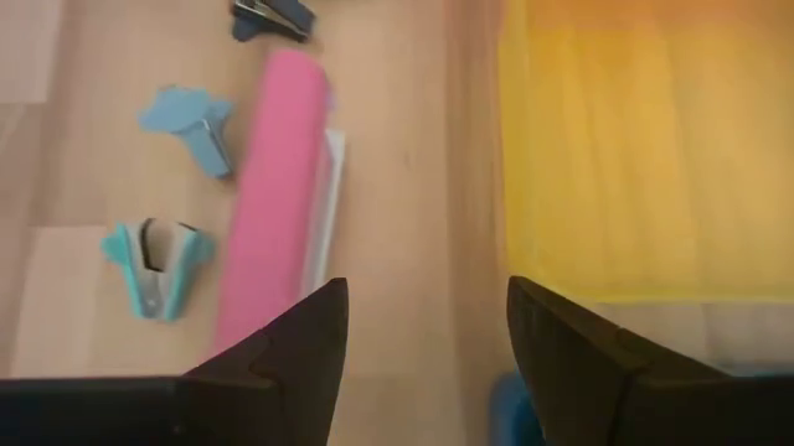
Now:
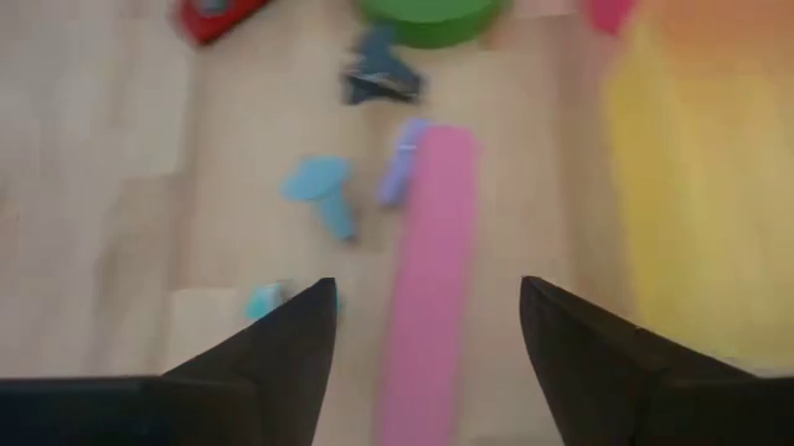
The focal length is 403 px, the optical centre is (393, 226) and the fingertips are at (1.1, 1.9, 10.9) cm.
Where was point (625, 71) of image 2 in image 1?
[520, 24]
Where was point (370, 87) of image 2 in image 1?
[256, 20]
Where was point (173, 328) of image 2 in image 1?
[35, 269]
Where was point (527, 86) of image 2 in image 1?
[422, 32]
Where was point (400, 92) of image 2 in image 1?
[291, 29]
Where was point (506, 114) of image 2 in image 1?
[397, 60]
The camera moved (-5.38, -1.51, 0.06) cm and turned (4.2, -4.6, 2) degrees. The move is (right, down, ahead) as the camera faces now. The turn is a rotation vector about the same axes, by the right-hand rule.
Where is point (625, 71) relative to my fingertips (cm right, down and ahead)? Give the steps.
Match in image 1: (520, 24)
Lens distortion: small
Without the rotation = (520, 24) rotated by (-4.2, 4.6, -2) degrees = (545, 50)
Parallax in x = 545 - 625 = -80 px
Pixels from centre = 545 - 393 = 152 px
Depth = (focal length · move right - pixels from centre · move ahead) / parallax = (403 · (-5.38) - 152 · 0.06) / (-80) = (-2168.14 - 9.12) / (-80) = -2177.26 / (-80) = 27.2 cm
Right of the camera ≈ 15.9 cm
Down from the camera ≈ -10.6 cm
Offset = (right, down, depth) - fingertips = (15.9, -10.6, 27.2) - (1.1, 1.9, 10.9) = (14.8, -12.5, 16.3) cm
If I closed now, would that point be between the fingertips? no
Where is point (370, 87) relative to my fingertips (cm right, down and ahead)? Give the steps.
Match in image 1: (256, 20)
Lens distortion: small
Without the rotation = (256, 20) rotated by (-4.2, 4.6, -2) degrees = (289, 64)
Parallax in x = 289 - 370 = -81 px
Pixels from centre = 289 - 393 = -104 px
Depth = (focal length · move right - pixels from centre · move ahead) / parallax = (403 · (-5.38) - (-104) · 0.06) / (-81) = (-2168.14 - (-6.24)) / (-81) = -2161.9 / (-81) = 26.7 cm
Right of the camera = (x - centre x) · depth / focal length = (370 - 393) · 26.7 / 403 = -1.5 cm
Down from the camera = (y - centre y) · depth / focal length = (87 - 226) · 26.7 / 403 = -9.2 cm
Offset = (right, down, depth) - fingertips = (-1.5, -9.2, 26.7) - (1.1, 1.9, 10.9) = (-2.6, -11.1, 15.8) cm
If I closed now, would that point be between the fingertips? no
